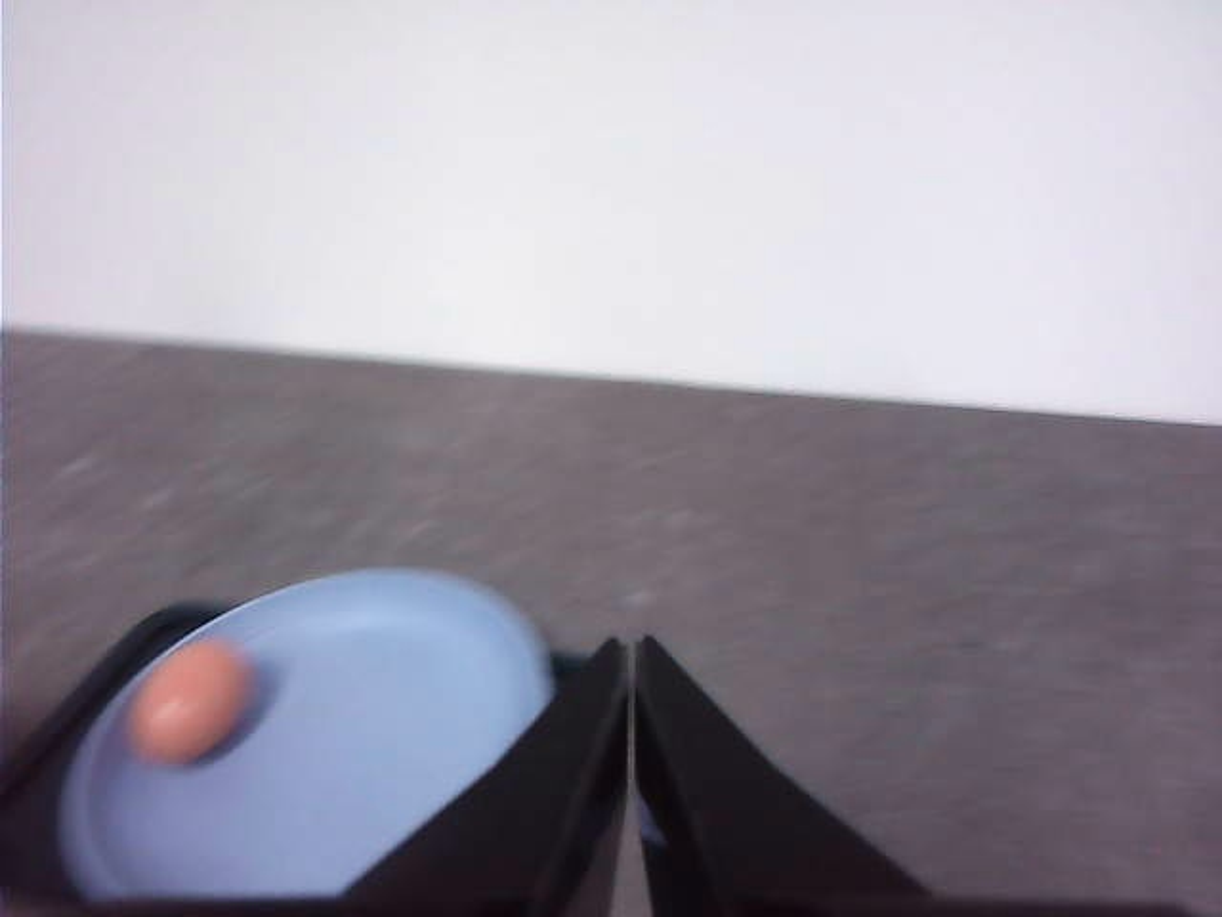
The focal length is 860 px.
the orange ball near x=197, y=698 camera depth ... 15.3 inches
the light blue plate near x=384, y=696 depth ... 17.2 inches
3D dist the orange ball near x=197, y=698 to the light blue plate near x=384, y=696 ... 3.4 inches
